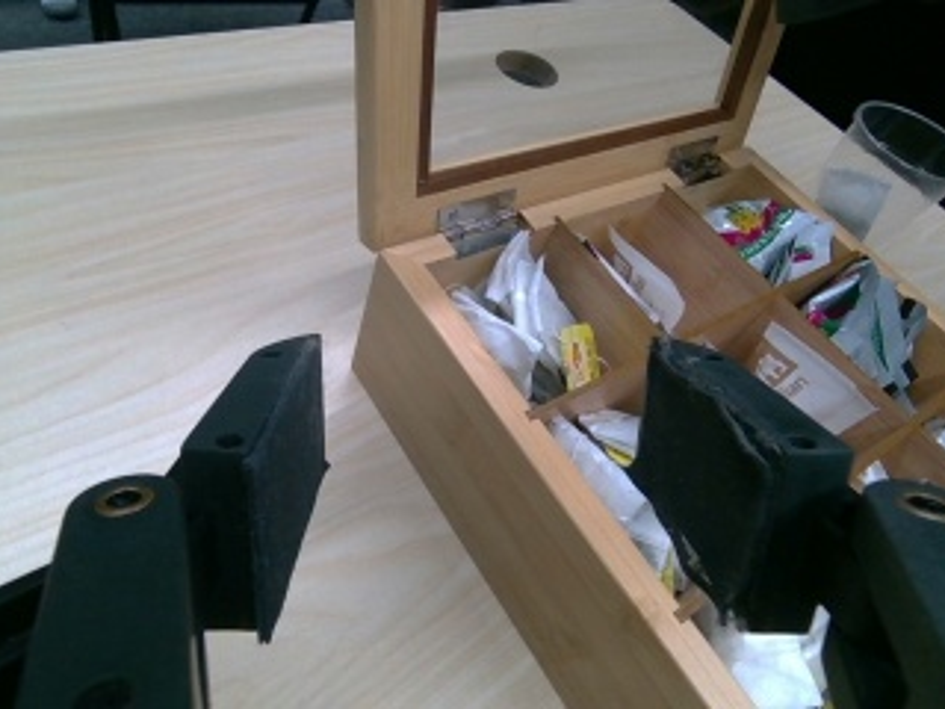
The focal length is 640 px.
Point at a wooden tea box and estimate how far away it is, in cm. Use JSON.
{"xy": [533, 161], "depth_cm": 25.7}
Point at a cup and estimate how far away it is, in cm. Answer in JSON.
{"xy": [899, 163], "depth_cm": 32.5}
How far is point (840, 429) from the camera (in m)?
0.250
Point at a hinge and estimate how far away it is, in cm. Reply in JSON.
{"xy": [476, 220], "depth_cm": 25.1}
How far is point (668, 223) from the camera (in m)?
0.294
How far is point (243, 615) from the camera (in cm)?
7.7
